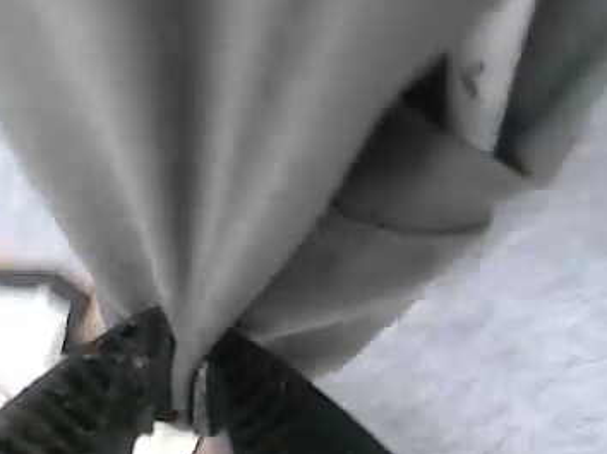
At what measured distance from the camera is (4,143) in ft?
0.55

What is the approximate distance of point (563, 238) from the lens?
0.16m

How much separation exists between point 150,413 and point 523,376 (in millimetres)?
108

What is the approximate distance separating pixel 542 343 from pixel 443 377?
0.091 feet

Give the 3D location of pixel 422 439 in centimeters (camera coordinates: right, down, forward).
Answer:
(3.4, 6.0, 22.6)

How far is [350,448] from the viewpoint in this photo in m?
0.10

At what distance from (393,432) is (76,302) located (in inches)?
3.82

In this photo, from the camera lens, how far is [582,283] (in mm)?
169

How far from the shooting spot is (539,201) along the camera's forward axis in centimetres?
15.5

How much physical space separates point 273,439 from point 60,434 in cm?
2.8

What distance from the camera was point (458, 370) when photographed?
0.655ft

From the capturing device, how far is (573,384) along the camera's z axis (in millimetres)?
195

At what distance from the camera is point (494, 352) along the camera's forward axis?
0.627ft

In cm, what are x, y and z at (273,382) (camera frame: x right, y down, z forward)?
(-0.4, 2.3, 11.5)

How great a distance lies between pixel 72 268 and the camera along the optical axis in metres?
0.19

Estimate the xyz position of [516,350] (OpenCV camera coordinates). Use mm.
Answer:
(50, 29, 190)
